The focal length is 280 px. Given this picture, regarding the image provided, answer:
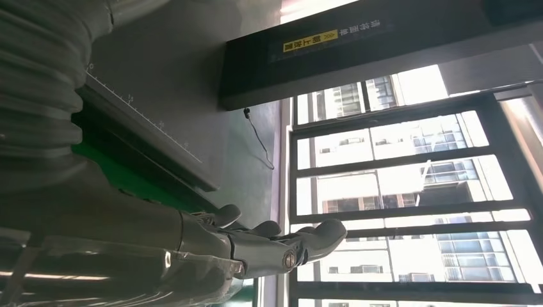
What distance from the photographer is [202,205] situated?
1.675ft
